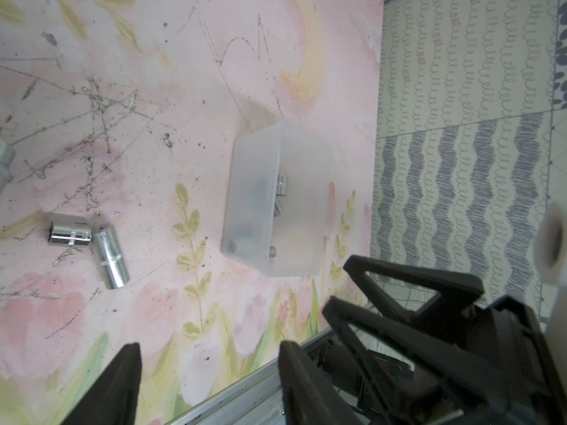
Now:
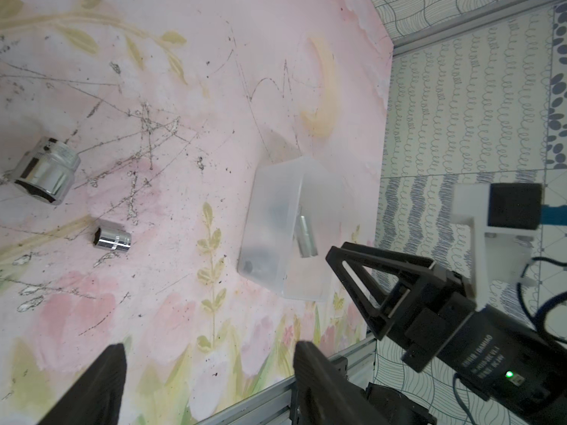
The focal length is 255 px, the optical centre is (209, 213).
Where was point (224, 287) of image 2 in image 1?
[209, 271]
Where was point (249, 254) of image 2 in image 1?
[233, 234]
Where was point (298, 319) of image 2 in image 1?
[294, 293]
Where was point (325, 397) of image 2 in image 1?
on the gripper
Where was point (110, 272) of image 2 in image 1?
[74, 269]
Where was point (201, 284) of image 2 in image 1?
[182, 270]
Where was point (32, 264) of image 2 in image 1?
out of view
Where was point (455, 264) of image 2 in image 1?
[457, 220]
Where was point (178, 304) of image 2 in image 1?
[157, 294]
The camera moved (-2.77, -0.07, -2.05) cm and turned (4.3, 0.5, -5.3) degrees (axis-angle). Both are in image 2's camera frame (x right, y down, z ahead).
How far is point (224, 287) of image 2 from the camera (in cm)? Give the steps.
Match in image 1: (209, 271)
Lens distortion: small
Corrected for the turn = (209, 271) rotated by (-4.3, -0.5, 5.3) degrees = (200, 291)
Parallax in x = 200 - 224 = -24 px
Pixels from centre = 200 - 209 = -9 px
Depth = (focal length * move right - pixels from centre * move ahead) / parallax = (255 * (-2.77) - (-9) * (-2.05)) / (-24) = (-706.35 - 18.45) / (-24) = -724.8 / (-24) = 30.2 cm
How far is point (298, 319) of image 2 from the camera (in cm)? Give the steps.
Match in image 1: (294, 293)
Lens distortion: small, but non-square pixels can throw off triangulation
Estimated depth ~ 41.8 cm
